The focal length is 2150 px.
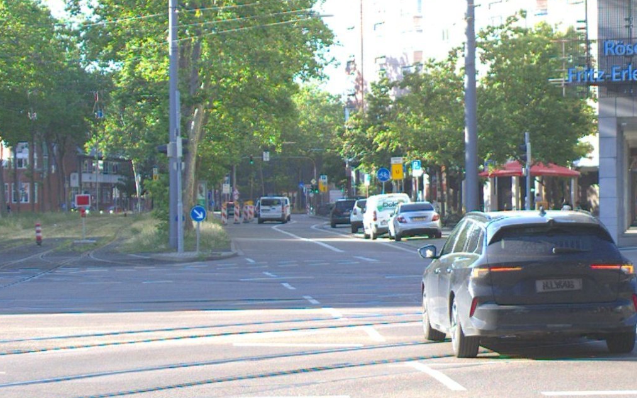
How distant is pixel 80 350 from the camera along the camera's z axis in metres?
22.8

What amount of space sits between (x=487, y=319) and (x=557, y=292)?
0.92 metres

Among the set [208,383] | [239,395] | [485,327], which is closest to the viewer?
[239,395]

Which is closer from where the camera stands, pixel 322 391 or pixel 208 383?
pixel 322 391

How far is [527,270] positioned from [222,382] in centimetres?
310

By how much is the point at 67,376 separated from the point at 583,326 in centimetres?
475

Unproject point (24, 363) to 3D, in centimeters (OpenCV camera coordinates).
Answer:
(-283, 158, 2086)

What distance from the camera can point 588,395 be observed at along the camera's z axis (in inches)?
667

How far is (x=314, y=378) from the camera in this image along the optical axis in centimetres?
1914

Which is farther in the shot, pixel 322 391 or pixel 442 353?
pixel 442 353

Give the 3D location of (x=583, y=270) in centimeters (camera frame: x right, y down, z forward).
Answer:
(246, 66, 1991)

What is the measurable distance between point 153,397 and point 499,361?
4.31m

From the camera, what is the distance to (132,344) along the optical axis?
2384cm

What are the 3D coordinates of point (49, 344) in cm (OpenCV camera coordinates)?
(-299, 161, 2405)

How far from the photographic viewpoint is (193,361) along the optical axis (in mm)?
20949

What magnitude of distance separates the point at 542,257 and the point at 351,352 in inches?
122

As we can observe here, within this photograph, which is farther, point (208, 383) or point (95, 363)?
point (95, 363)

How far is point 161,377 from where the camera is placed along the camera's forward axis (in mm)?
19367

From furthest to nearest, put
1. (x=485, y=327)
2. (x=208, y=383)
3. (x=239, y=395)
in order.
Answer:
(x=485, y=327) → (x=208, y=383) → (x=239, y=395)

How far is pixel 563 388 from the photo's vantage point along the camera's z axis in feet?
57.8

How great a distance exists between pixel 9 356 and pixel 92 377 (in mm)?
2470

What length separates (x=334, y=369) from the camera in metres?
20.1

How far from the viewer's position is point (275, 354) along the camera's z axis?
21.8 meters
